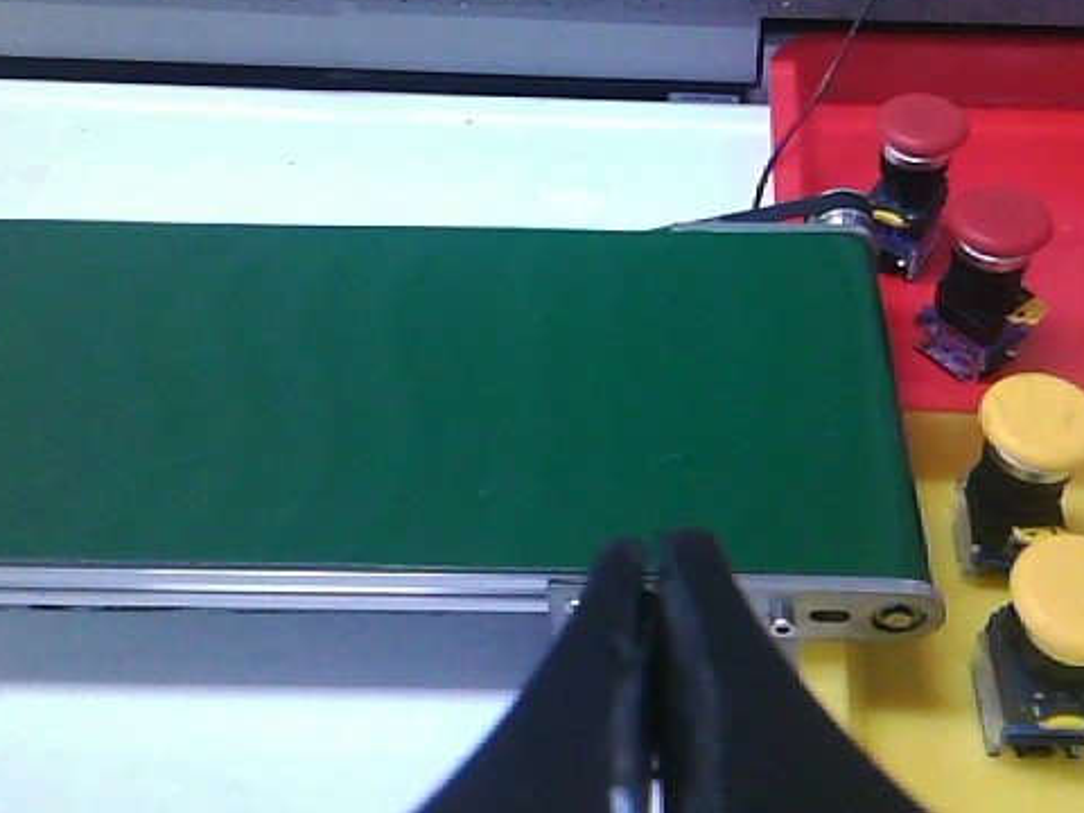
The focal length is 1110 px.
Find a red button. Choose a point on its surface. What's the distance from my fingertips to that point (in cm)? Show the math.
Where the fingertips would meet: at (680, 624), depth ≈ 11.7 cm
Red button: at (922, 125), depth ≈ 45.6 cm
Forward = object depth - fingertip depth = 45.6 - 11.7 = 33.9 cm
Right of the fingertips ≈ 10.8 cm
Down from the fingertips ≈ -11.1 cm
Distance = sqrt(forward^2 + right^2 + down^2) = sqrt(33.9^2 + 10.8^2 + (-11.1)^2) = 37.3 cm
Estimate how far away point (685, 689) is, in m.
0.086
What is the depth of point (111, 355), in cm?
37.7
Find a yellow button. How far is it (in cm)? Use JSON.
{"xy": [1082, 599], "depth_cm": 30.3}
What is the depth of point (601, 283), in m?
0.401
